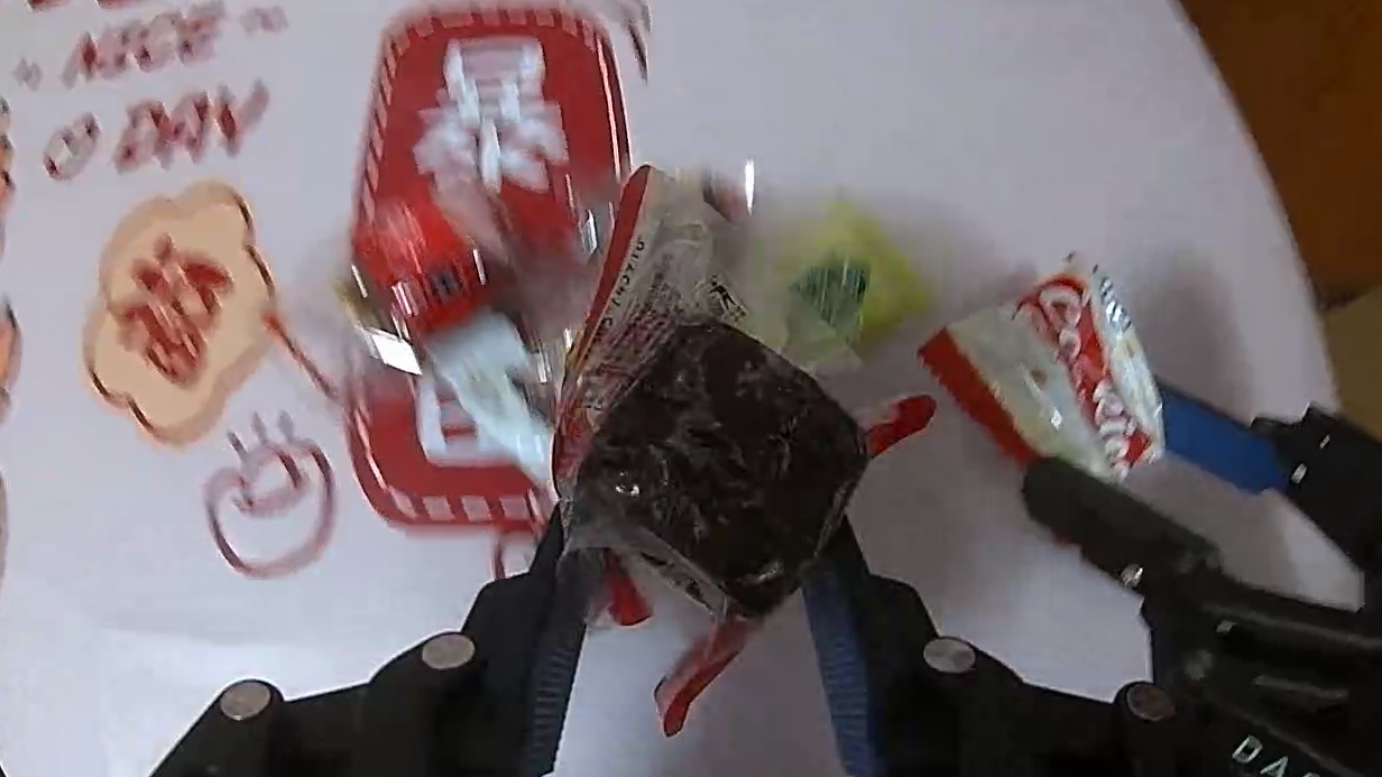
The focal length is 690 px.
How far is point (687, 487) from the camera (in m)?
0.10
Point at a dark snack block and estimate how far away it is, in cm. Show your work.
Position in the image: (726, 464)
Edge pixels: (617, 405), (830, 533)
Apparent span = √((830 - 617)² + (533 - 405)²) = 249 px
Physical span ≈ 3.7 cm
Depth = focal length × physical span / apparent span = 690 × 3.7 / 249 = 10.3 cm
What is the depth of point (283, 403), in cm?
18.9
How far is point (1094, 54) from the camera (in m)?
0.34
